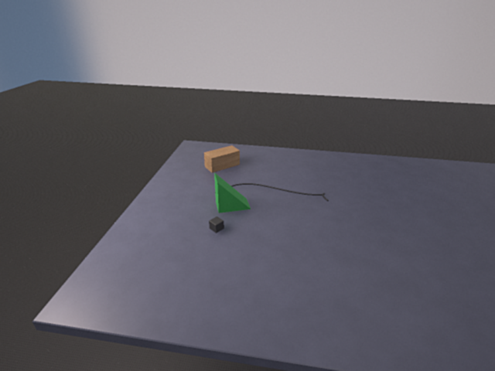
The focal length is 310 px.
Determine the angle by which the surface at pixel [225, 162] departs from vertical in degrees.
approximately 0 degrees
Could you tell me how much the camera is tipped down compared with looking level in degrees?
approximately 31 degrees
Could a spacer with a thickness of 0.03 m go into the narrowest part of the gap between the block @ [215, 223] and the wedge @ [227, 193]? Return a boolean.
true
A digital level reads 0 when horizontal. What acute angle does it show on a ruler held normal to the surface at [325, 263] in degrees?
approximately 90 degrees
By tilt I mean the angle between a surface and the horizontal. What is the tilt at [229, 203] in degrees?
approximately 90 degrees
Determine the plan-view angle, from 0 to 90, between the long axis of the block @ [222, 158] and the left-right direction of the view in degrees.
approximately 34 degrees
